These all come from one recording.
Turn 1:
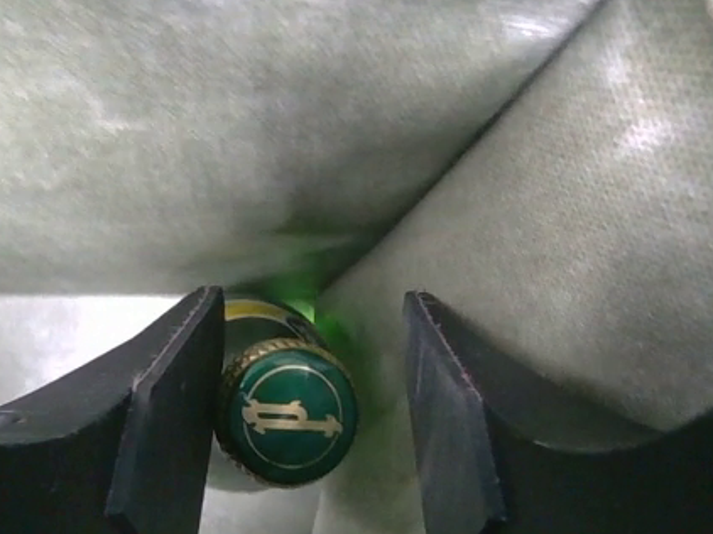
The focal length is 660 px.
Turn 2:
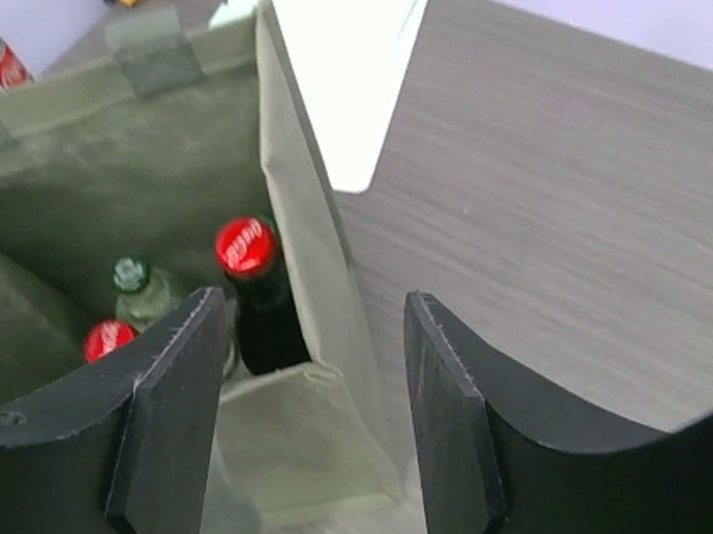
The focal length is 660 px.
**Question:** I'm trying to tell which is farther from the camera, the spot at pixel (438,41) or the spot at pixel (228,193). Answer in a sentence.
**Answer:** The spot at pixel (438,41) is the farther one.

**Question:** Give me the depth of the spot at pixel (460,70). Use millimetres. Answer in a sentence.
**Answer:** The camera is 689 millimeters from the spot at pixel (460,70).

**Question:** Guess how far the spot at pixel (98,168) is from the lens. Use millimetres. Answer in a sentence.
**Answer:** The camera is 387 millimeters from the spot at pixel (98,168).

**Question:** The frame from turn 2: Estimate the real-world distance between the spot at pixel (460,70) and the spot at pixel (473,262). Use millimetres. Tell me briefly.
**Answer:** approx 227 millimeters

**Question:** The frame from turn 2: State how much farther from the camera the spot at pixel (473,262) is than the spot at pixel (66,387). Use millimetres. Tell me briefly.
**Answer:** 498 millimeters behind.

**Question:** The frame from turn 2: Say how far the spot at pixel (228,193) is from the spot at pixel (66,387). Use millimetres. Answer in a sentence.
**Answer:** I get 361 millimeters.

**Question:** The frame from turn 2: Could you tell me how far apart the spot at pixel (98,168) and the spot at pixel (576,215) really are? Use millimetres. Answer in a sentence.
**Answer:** It comes to 410 millimeters.

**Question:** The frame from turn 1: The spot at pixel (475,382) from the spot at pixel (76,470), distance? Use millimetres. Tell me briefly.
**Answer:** Just about 54 millimeters.

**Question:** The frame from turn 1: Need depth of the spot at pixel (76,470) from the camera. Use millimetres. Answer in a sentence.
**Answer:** It's roughly 63 millimeters from the lens.

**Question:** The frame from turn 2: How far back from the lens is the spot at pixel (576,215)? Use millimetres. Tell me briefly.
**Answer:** Estimated at 598 millimeters.

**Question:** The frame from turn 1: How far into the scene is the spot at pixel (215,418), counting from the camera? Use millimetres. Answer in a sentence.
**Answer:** The spot at pixel (215,418) sits about 130 millimeters away.

